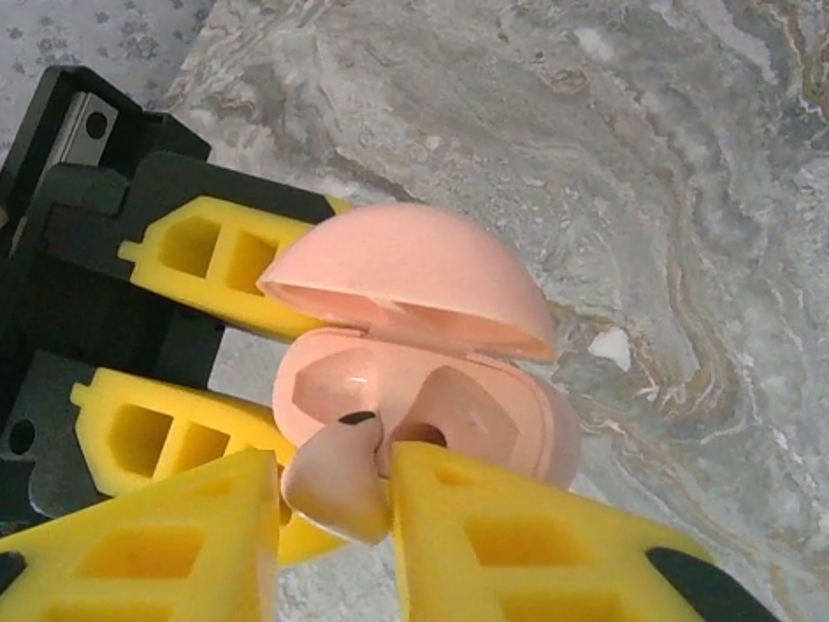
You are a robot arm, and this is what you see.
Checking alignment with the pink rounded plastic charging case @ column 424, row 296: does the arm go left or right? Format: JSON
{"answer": "right"}
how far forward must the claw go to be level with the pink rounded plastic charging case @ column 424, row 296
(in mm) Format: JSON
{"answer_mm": 17}
